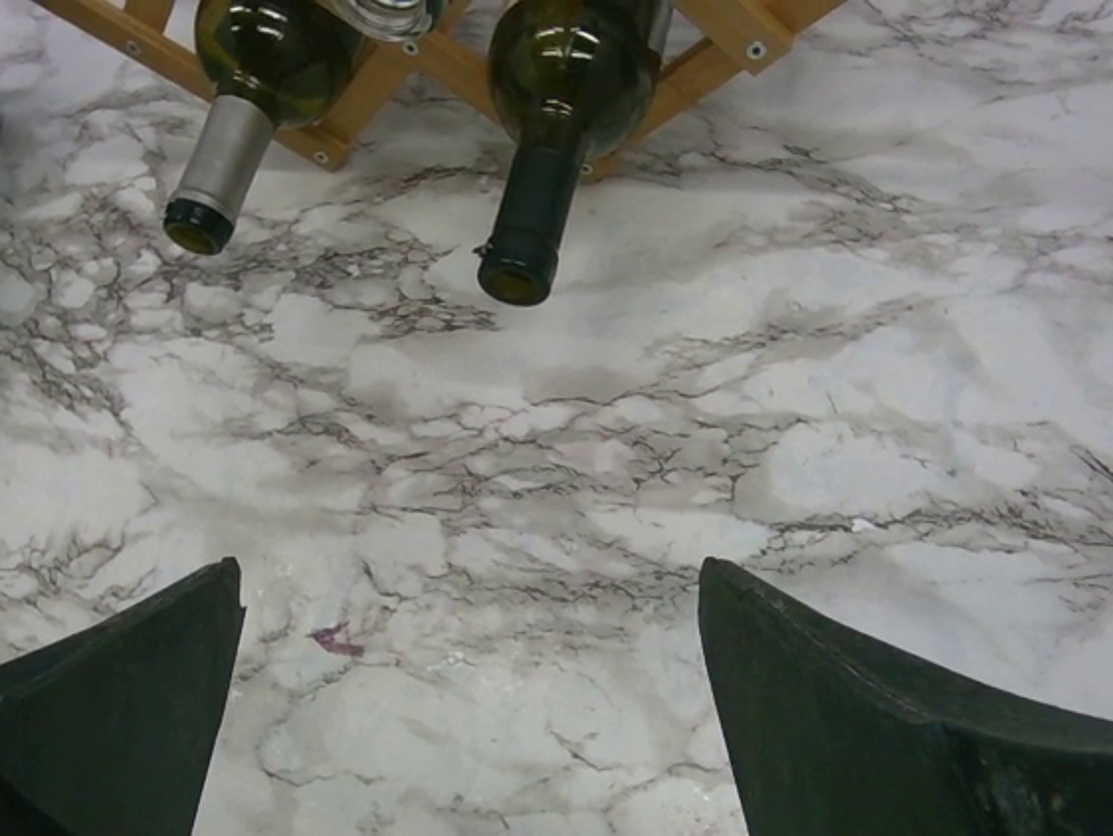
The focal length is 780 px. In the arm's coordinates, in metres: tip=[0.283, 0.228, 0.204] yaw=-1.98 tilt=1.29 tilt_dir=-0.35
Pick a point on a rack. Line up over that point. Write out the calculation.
Rack: pixel (749, 34)
Going straight down, the gripper lands at: (575, 711)
Gap right in the image ~ 0.094 m
Gap up in the image ~ 0.247 m
Image right, in the arm's axes = (cos(yaw), sin(yaw)) = (cos(-1.98), sin(-1.98)) = (-0.398, -0.917)
Image up, in the arm's axes = (-sin(yaw), cos(yaw)) = (0.917, -0.398)
Move = gap right * image right + gap up * image up = 0.094 * (-0.398, -0.917) + 0.247 * (0.917, -0.398) = (0.189, -0.185) m
New position = tip + move = (0.283, 0.228) + (0.189, -0.185) = (0.472, 0.043) m
Length of the move = sqrt(0.189**2 + (-0.185)**2) = 0.264 m
Already lined up (within 0.02 m)? 0.264 >= 0.02, so no
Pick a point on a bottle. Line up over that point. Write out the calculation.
Bottle: pixel (573, 64)
Going straight down, the gripper lands at: (575, 711)
Gap right in the image ~ 0.022 m
Gap up in the image ~ 0.235 m
Image right, in the arm's axes = (cos(yaw), sin(yaw)) = (cos(-1.98), sin(-1.98)) = (-0.398, -0.917)
Image up, in the arm's axes = (-sin(yaw), cos(yaw)) = (0.917, -0.398)
Move = gap right * image right + gap up * image up = 0.022 * (-0.398, -0.917) + 0.235 * (0.917, -0.398) = (0.207, -0.114) m
New position = tip + move = (0.283, 0.228) + (0.207, -0.114) = (0.490, 0.114) m
Length of the move = sqrt(0.207**2 + (-0.114)**2) = 0.236 m
Already lined up (within 0.02 m)? 0.236 >= 0.02, so no
